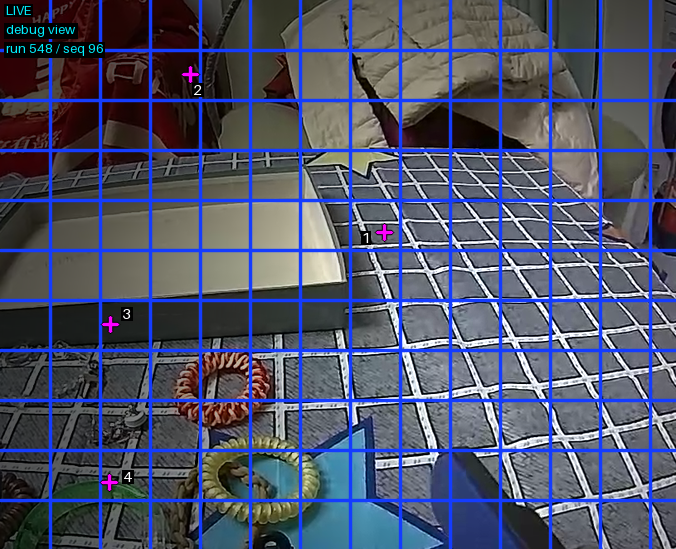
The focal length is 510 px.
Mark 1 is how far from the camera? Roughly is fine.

45cm.

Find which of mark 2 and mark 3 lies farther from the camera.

Mark 2.

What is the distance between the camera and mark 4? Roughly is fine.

21cm.

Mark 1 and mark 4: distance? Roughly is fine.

31cm.

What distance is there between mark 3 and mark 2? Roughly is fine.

125cm.

